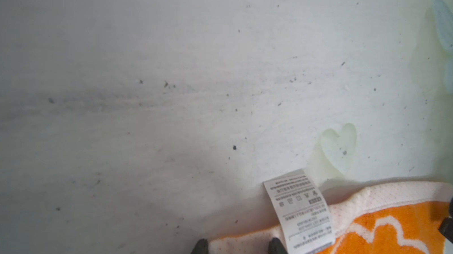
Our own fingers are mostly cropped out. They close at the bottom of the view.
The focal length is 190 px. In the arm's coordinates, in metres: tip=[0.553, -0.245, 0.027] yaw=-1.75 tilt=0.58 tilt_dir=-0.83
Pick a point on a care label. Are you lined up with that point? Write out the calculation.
Care label: pixel (298, 214)
Spot straight below the gripper: (234, 247)
Offset right in the picture ≈ 0.033 m
Offset up in the picture ≈ 0.014 m
Picture right, in the arm's axes = (cos(yaw), sin(yaw)) = (cos(-1.75), sin(-1.75)) = (-0.178, -0.984)
Picture up, in the arm's axes = (-sin(yaw), cos(yaw)) = (0.984, -0.178)
Move = offset right * picture right + offset up * picture up = 0.033 * (-0.178, -0.984) + 0.014 * (0.984, -0.178) = (0.008, -0.035) m
New position = tip + move = (0.553, -0.245) + (0.008, -0.035) = (0.561, -0.280) m
Distance to move = sqrt(0.008^2 + (-0.035)^2) = 0.036 m
Lined up (within 0.02 m)? 0.036 >= 0.02, so no
